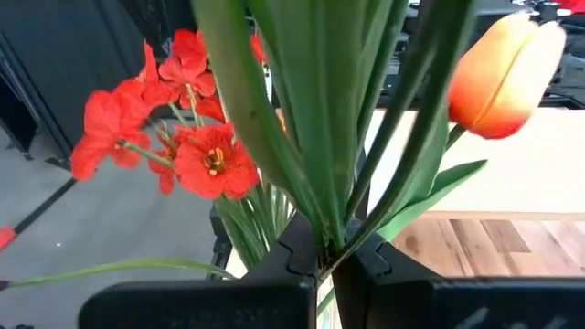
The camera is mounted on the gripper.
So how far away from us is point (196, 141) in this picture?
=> From where the picture was taken, point (196, 141) is about 13.3 cm away.
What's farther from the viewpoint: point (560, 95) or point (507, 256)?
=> When point (560, 95) and point (507, 256) are compared by camera distance, the farther is point (560, 95).
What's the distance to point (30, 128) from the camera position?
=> The camera sees point (30, 128) at a depth of 214.0 cm.
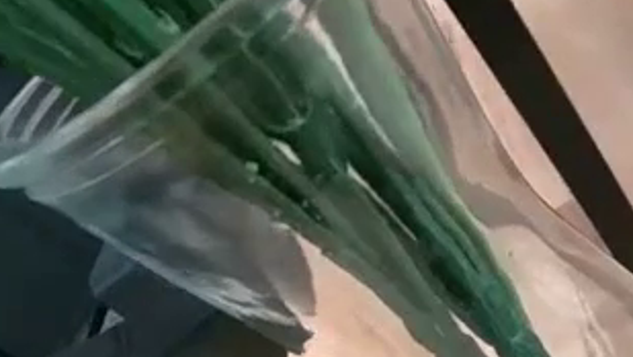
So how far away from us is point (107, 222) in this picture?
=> From where the picture was taken, point (107, 222) is about 7.9 cm away.
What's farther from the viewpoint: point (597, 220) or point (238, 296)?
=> When point (597, 220) and point (238, 296) are compared by camera distance, the farther is point (597, 220).
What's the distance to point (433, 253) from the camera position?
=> The camera sees point (433, 253) at a depth of 8.7 cm.
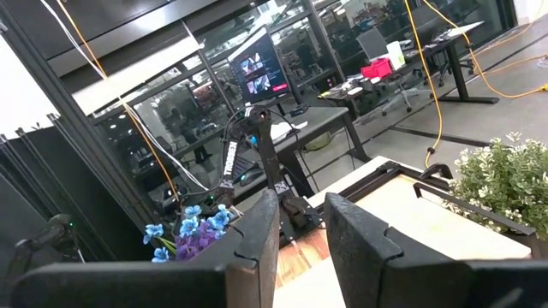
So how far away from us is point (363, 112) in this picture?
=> From where the picture was taken, point (363, 112) is about 409.0 cm away.
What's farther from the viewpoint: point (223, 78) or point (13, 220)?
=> When point (223, 78) and point (13, 220) are compared by camera distance, the farther is point (223, 78).
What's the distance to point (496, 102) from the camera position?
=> The camera sees point (496, 102) at a depth of 280.3 cm.
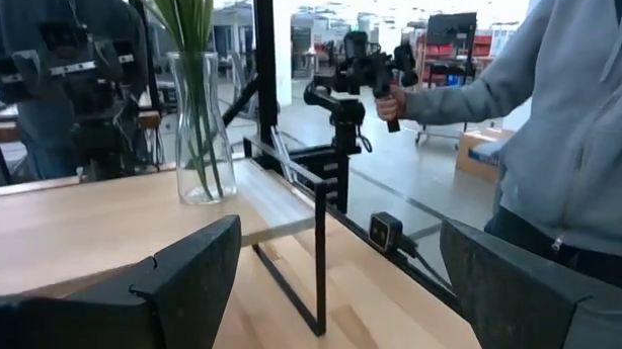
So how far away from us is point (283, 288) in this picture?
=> From where the picture was taken, point (283, 288) is about 42.0 cm away.
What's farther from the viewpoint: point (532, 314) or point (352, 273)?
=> When point (532, 314) and point (352, 273) are compared by camera distance, the farther is point (352, 273).
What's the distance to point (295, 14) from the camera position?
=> The camera sees point (295, 14) at a depth of 439.0 cm.
